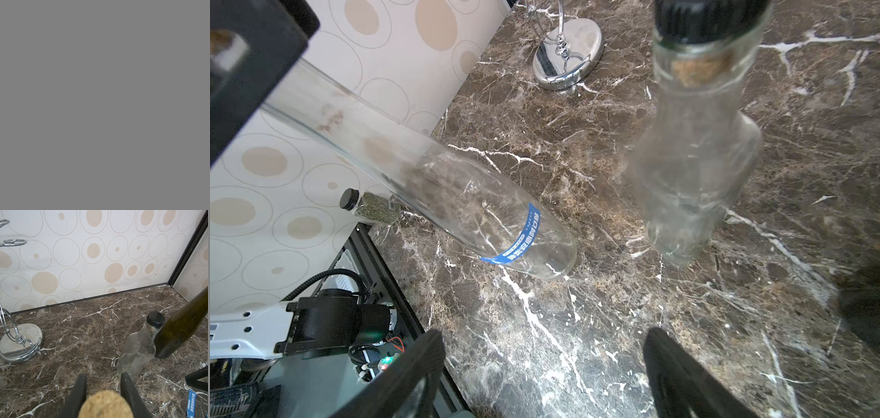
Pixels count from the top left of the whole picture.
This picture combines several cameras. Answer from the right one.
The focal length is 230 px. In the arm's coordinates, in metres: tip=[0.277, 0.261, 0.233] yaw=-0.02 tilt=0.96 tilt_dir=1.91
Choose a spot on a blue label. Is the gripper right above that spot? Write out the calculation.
Blue label: pixel (518, 242)
Spot straight below the gripper: (629, 326)
Error right in the image ≈ -0.055 m
Error up in the image ≈ 0.061 m
Image right, in the arm's axes = (cos(yaw), sin(yaw)) = (cos(-0.02), sin(-0.02)) = (1.000, -0.020)
Image up, in the arm's axes = (-sin(yaw), cos(yaw)) = (0.020, 1.000)
Move = error right × image right + error up × image up = -0.055 × (1.000, -0.020) + 0.061 × (0.020, 1.000) = (-0.054, 0.062) m
New position = tip + move = (0.277, 0.261) + (-0.054, 0.062) = (0.223, 0.323) m
Distance to move = √((-0.054)² + 0.062²) = 0.082 m
Lined up (within 0.02 m)? 0.082 ≥ 0.02, so no
